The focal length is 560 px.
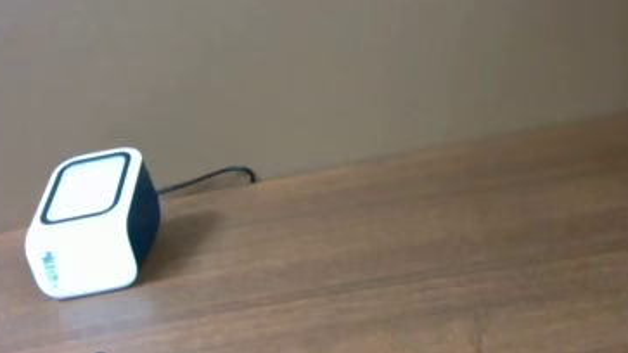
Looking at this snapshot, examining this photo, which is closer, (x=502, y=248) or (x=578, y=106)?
(x=502, y=248)

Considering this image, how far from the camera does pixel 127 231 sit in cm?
49.6

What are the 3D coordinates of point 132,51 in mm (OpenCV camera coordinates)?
(-182, -128, 599)

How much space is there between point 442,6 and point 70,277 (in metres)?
0.431

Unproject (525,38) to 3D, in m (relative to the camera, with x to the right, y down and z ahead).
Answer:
(0.224, -0.146, 0.574)

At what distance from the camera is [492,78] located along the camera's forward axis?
1.946ft

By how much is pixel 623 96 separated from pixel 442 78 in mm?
211

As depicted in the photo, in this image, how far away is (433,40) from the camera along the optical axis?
1.902ft

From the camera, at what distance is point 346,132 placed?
628 millimetres

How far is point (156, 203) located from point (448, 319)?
1.110 feet

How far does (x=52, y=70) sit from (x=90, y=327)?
0.931ft

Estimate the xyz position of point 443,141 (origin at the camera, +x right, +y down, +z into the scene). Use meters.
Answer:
(0.149, -0.040, 0.628)

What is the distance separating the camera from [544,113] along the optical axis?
608 millimetres

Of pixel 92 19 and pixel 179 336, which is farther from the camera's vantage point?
pixel 92 19

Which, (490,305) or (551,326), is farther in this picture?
(490,305)

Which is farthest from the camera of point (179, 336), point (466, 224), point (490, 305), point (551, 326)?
point (466, 224)

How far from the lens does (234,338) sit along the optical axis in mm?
412

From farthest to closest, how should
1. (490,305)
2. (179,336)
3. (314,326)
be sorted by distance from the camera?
(179,336) > (314,326) > (490,305)

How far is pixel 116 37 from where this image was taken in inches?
23.36

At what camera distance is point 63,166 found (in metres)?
0.572

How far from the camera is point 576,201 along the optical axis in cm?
45.9

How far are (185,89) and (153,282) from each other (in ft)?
0.697

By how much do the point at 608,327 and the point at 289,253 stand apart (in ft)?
0.877
